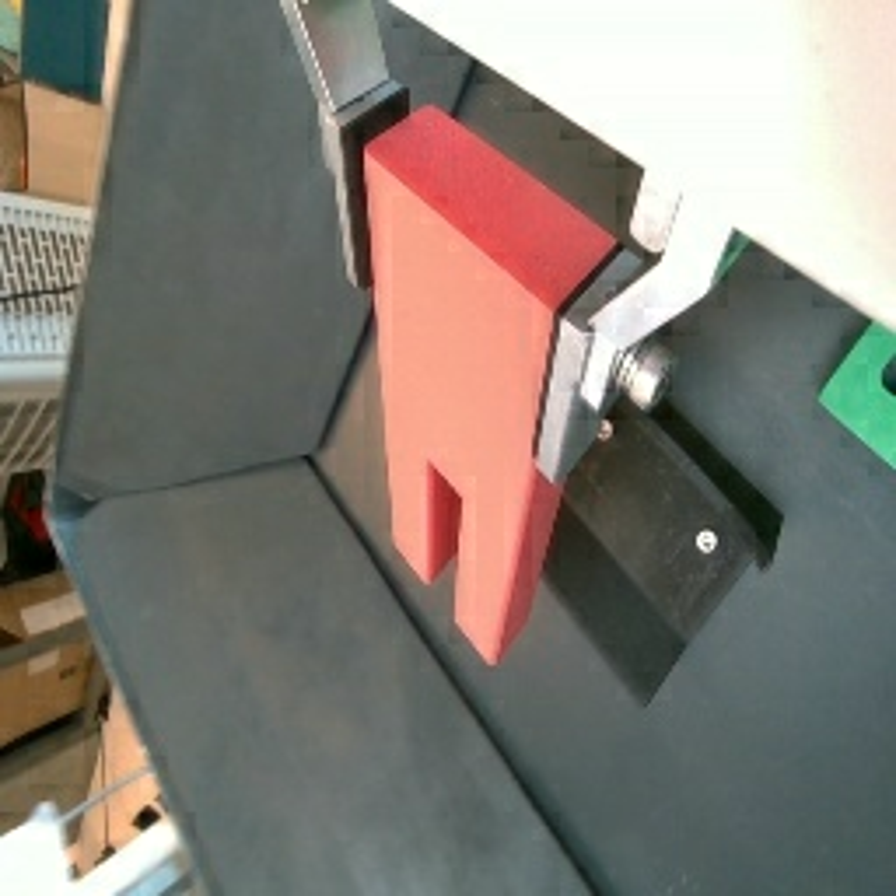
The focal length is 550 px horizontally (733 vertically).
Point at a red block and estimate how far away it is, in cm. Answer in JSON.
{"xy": [474, 260], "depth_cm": 11.3}
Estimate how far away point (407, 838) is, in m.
0.389
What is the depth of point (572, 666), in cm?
37.7
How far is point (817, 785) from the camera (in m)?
0.299
